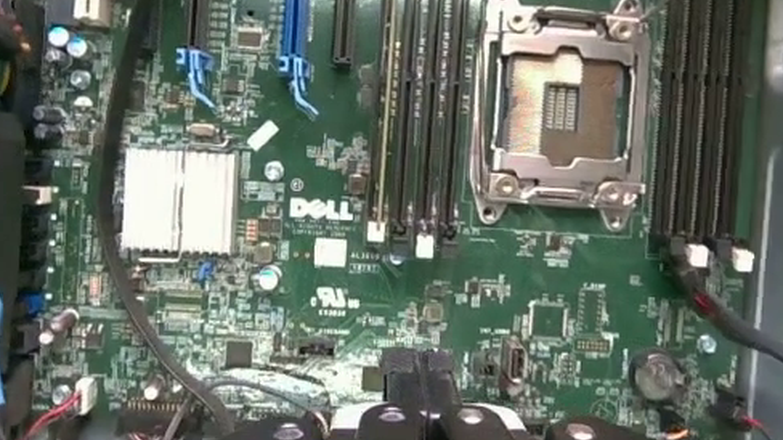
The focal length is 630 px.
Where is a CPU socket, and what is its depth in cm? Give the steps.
Location: (560, 95)
Edges: (555, 205), (565, 9)
Size in the image = sqrt((565 - 555)^2 + (205 - 9)^2) = 196 px
True size ≈ 8.4 cm
Distance from the camera = focal length * true size / size in the image = 630 * 8.4 / 196 = 27.0 cm
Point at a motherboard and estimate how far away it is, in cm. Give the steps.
Location: (417, 124)
Edges: (43, 84), (756, 110)
Size in the image = sqrt((756 - 43)^2 + (110 - 84)^2) = 713 px
True size ≈ 31.1 cm
Distance from the camera = focal length * true size / size in the image = 630 * 31.1 / 713 = 27.5 cm
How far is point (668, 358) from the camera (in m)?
0.276
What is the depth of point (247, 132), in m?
0.268
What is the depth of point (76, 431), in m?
0.266
